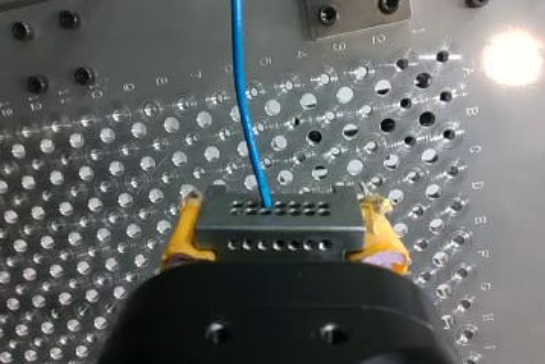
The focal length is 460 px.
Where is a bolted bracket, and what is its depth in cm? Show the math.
Location: (356, 14)
Edge pixels: (306, 19), (407, 19)
Size in pixels = 407 - 306 = 101 px
True size ≈ 5.5 cm
Distance = focal length × true size / size in pixels = 460 × 5.5 / 101 = 25.0 cm
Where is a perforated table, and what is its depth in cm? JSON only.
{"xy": [72, 227], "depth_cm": 31.1}
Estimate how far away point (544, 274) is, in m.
0.276
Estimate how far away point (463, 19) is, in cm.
24.8
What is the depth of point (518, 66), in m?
0.250
